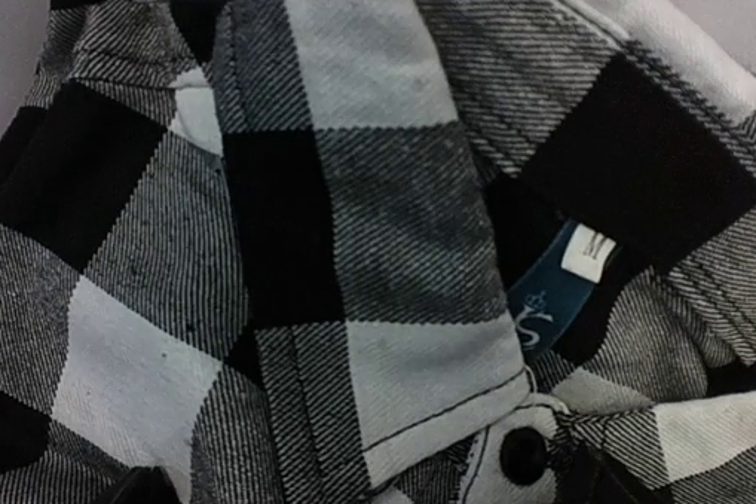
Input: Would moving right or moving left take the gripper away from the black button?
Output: left
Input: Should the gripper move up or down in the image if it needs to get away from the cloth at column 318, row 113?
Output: down
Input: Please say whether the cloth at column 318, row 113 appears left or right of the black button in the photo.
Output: left
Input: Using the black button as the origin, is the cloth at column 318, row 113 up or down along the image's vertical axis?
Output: up
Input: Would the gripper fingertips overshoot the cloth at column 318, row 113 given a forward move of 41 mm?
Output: yes
